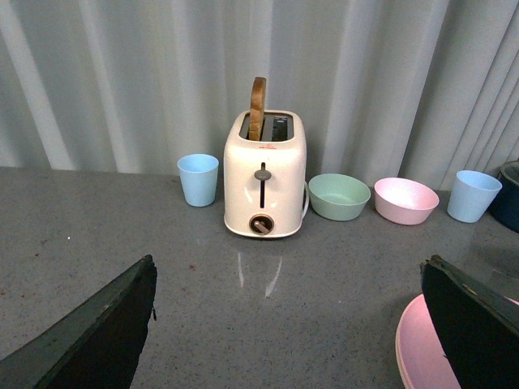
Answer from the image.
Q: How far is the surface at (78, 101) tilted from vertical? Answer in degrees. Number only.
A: 4
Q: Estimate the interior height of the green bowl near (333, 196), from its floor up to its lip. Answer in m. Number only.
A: 0.04
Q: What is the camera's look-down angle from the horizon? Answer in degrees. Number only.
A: 30
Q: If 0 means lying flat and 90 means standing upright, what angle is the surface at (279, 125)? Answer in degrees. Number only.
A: 5
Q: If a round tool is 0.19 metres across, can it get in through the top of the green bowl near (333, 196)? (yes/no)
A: No
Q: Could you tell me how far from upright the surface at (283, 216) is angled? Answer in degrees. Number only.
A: 2
